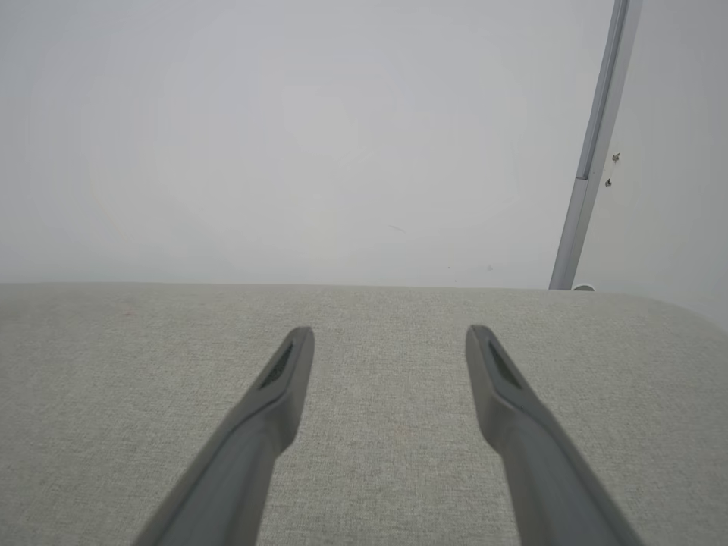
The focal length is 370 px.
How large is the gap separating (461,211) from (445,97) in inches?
6.16

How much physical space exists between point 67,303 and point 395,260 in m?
0.41

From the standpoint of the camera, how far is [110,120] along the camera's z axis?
49.8 cm

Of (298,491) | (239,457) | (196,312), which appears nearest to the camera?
(239,457)

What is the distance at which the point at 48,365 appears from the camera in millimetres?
312

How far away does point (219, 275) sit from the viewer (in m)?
0.60

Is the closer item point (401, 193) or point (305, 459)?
point (305, 459)

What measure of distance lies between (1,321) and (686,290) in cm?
96.0

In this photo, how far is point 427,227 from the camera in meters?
0.56

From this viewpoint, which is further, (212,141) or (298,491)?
(212,141)

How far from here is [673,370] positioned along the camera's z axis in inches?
11.46

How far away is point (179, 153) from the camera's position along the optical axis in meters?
0.52

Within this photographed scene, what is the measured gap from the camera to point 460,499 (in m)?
0.20

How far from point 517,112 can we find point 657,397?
377 millimetres

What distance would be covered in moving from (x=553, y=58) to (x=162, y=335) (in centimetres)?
54.5

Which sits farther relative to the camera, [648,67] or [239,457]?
[648,67]

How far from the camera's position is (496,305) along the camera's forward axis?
37.8 centimetres

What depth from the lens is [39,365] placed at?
31.3 cm

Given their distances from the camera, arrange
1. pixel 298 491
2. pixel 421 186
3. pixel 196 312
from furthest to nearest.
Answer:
pixel 421 186 → pixel 196 312 → pixel 298 491

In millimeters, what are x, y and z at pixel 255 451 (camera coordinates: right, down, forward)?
(-22, 36, 75)

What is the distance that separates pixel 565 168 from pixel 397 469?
478 mm

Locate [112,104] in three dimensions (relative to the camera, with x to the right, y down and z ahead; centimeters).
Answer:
(-32.6, -21.9, 48.9)

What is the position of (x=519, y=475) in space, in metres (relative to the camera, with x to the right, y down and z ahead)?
(0.029, 0.038, 0.068)
